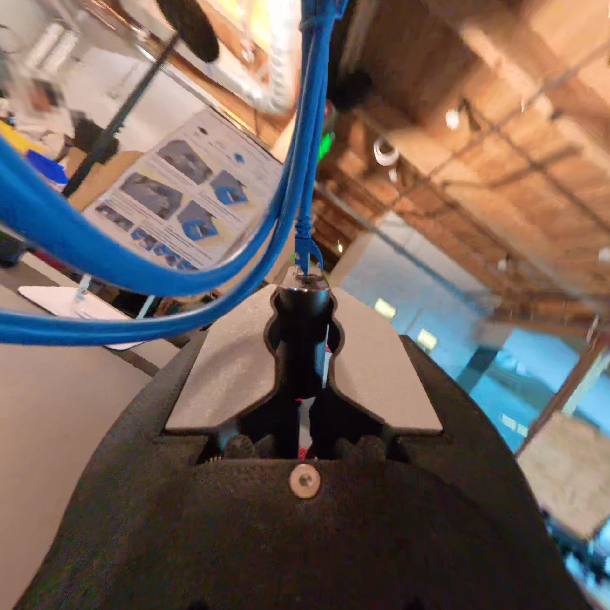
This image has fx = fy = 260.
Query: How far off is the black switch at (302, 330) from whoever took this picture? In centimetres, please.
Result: Around 11 centimetres.
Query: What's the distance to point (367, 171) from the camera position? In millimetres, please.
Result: Around 4160 millimetres.
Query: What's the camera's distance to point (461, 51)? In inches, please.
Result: Around 83 inches.
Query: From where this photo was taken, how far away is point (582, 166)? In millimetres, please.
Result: Around 2281 millimetres.
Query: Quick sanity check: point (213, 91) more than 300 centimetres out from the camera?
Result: Yes.
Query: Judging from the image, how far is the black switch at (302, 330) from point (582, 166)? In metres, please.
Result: Around 3.52 metres.
